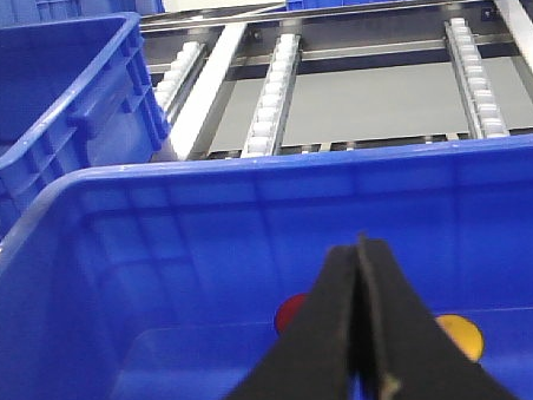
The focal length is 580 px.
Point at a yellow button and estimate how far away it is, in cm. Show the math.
Location: (464, 333)
Edges: (448, 314), (482, 353)
Span in the image = sqrt((482 - 448)^2 + (353 - 314)^2) = 52 px
True span ≈ 3.1 cm
Distance = focal length * true span / span in the image = 580 * 3.1 / 52 = 34.6 cm
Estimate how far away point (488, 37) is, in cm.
104.0
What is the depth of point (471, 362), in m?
0.072
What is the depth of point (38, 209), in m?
0.389
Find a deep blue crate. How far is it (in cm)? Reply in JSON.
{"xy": [126, 301], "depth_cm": 46.9}
